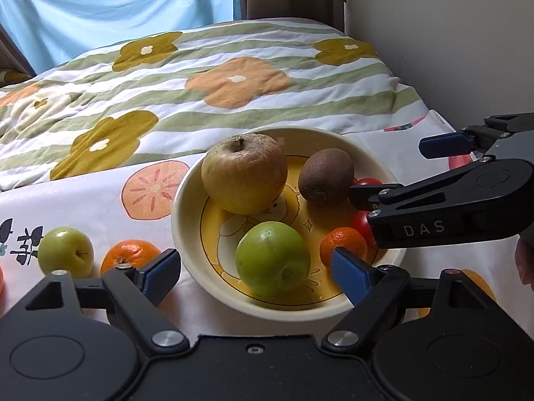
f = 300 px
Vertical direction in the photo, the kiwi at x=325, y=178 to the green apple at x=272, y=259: down.
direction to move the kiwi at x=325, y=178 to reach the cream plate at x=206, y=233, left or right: left
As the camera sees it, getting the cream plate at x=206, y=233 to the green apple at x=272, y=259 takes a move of 5.4cm right, 0.5cm down and 6.7cm back.
